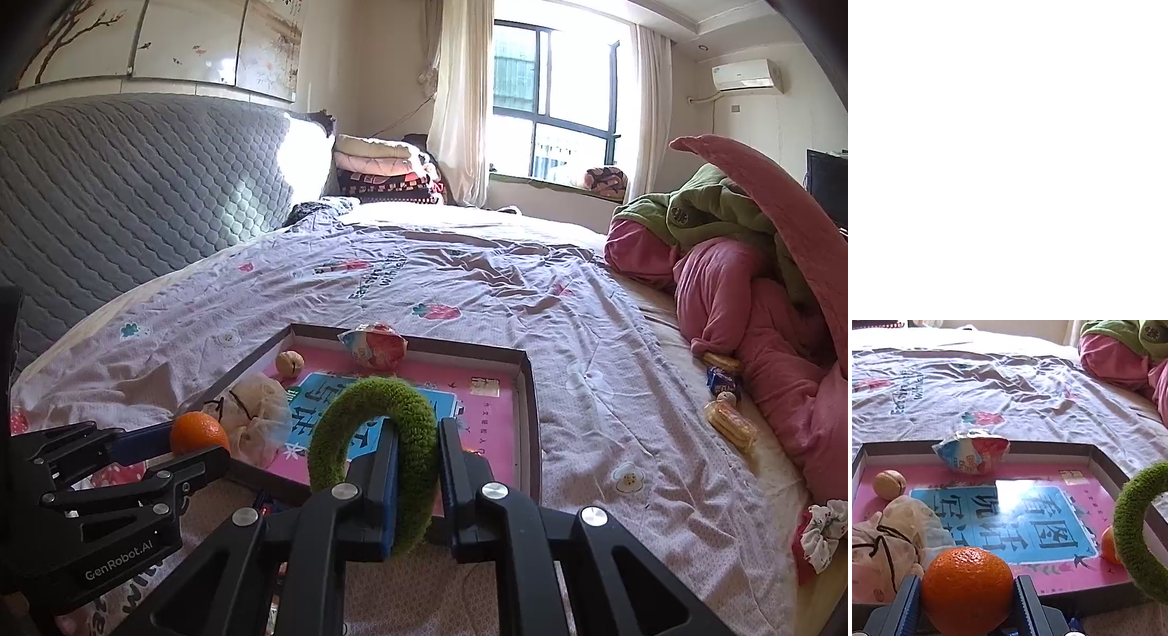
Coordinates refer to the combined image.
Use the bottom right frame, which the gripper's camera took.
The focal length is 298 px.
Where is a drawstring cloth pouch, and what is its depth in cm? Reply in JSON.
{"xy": [879, 547], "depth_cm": 18.1}
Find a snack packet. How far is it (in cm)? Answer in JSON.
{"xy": [972, 453], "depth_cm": 30.5}
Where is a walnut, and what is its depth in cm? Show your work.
Pixel: (889, 483)
Endpoints: (874, 492), (904, 477)
Size in pixels = sqrt((904 - 874)^2 + (492 - 477)^2) = 34 px
True size ≈ 3.3 cm
Depth = focal length * true size / size in pixels = 298 * 3.3 / 34 = 28.9 cm
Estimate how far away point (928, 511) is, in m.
0.213
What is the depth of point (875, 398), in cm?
49.3
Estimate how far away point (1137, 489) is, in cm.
13.2
